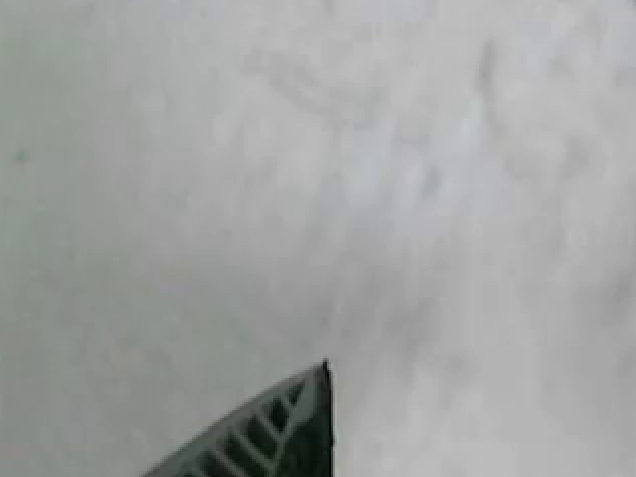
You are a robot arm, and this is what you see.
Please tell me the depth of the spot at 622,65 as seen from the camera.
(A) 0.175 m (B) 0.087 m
A
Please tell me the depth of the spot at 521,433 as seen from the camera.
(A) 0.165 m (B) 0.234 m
A
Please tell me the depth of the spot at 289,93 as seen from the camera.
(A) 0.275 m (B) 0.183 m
B
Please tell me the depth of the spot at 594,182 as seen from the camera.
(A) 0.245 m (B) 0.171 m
B
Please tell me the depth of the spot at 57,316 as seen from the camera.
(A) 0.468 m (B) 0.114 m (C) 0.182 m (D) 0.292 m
C
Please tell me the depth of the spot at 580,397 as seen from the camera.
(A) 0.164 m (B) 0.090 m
A
